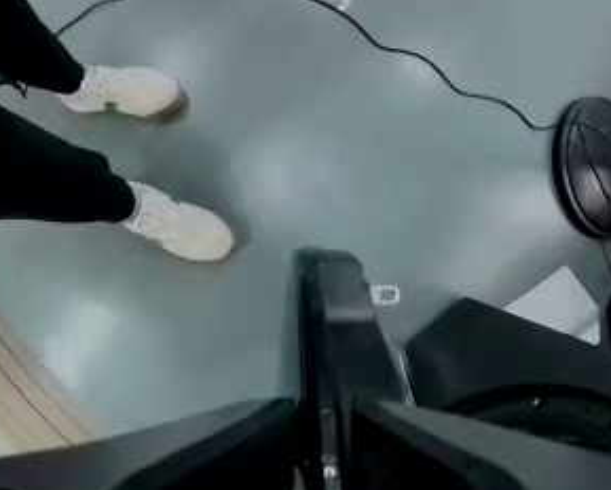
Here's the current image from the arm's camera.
1. Find the depth of the point at (184, 87).
[A] 1461 millimetres
[B] 977 millimetres
[C] 2187 millimetres
[D] 653 millimetres
[D] 653 millimetres
2. Depth estimate for the point at (597, 108), please.
[A] 958 millimetres
[B] 669 millimetres
[B] 669 millimetres
3. How far is it from the point at (184, 87) over to the point at (554, 357)?
[A] 860 millimetres
[B] 1354 millimetres
[A] 860 millimetres
4. Does the point at (455, 218) sit beyond the 1000 millimetres mark from the camera?
[A] No
[B] Yes
[A] No
5. How far does the point at (332, 231) sit from the point at (191, 167)?
[A] 338 millimetres
[B] 555 millimetres
[A] 338 millimetres
6. Distance from the point at (597, 108) to the point at (455, 218)?
[A] 312 millimetres
[B] 576 millimetres
[B] 576 millimetres
7. Give me the range from the camera to the point at (191, 167).
[A] 3083 millimetres
[B] 310 millimetres
[C] 1433 millimetres
[D] 666 millimetres
[D] 666 millimetres
8. Report the depth value at the point at (332, 231).
[A] 430 millimetres
[B] 1118 millimetres
[C] 1803 millimetres
[D] 694 millimetres
[D] 694 millimetres
